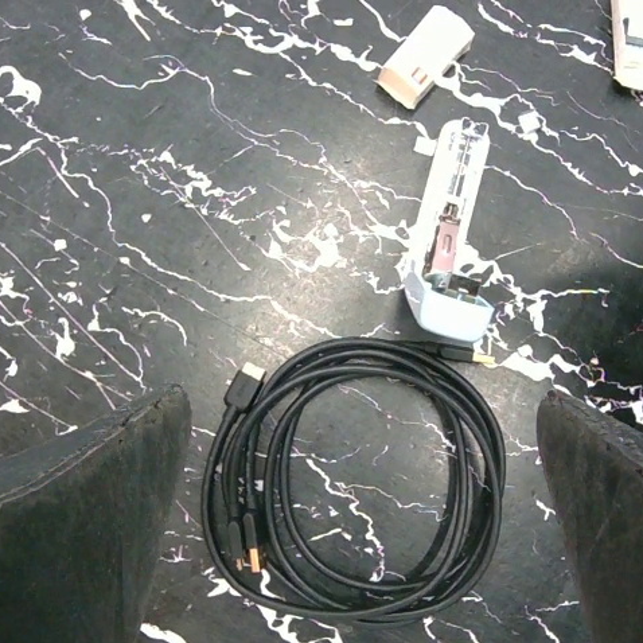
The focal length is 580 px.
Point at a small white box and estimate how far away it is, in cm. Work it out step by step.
Location: (439, 39)
Endpoints: (406, 39), (443, 72)
Size in the image = √((443 − 406)² + (72 − 39)²) = 50 px
Actual size ≈ 2.8 cm
Distance from the camera = focal length × actual size ÷ size in the image = 580 × 2.8 ÷ 50 = 32.5 cm
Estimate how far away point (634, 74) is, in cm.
35.6
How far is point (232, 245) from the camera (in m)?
0.330
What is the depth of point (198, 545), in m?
0.313
